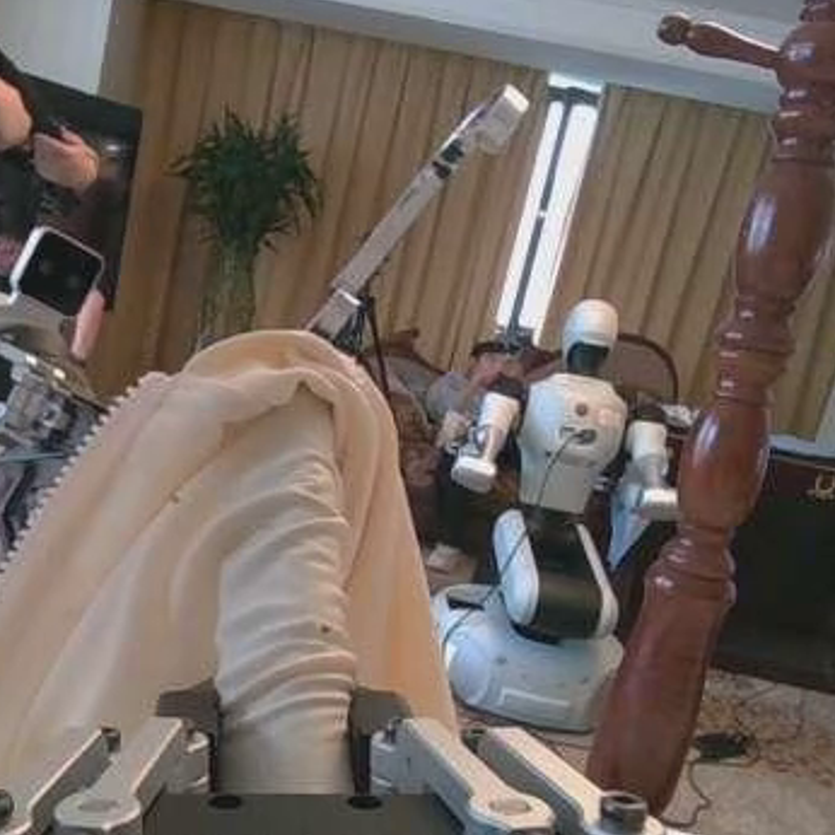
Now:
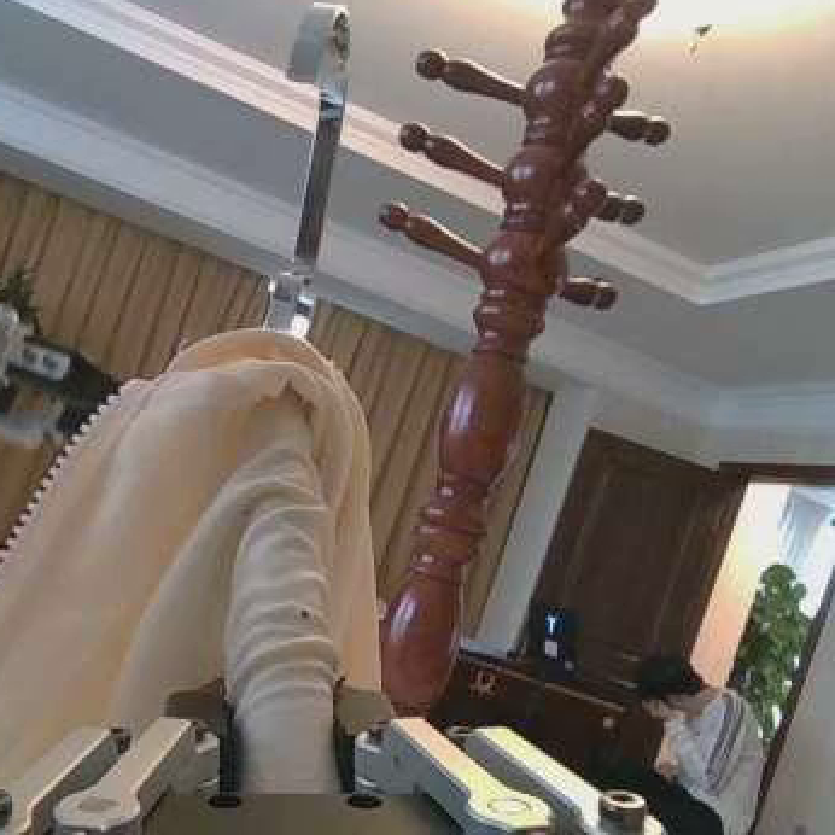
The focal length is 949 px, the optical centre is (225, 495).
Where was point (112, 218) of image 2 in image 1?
[371, 39]
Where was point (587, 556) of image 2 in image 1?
out of view
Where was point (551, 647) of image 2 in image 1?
out of view
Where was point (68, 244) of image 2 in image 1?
[329, 78]
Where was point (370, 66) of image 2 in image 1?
out of view
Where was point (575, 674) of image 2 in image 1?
out of view
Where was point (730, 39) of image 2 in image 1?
out of view
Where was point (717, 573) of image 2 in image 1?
out of view
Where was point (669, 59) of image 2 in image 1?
out of view
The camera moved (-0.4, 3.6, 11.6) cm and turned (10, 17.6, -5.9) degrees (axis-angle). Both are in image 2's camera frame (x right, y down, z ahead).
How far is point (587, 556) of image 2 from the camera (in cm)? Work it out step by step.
Match in image 1: out of view, so can't triangulate
Estimated depth: about 463.8 cm
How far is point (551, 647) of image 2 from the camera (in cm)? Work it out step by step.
Match in image 1: out of view, so can't triangulate
Estimated depth: about 353.1 cm
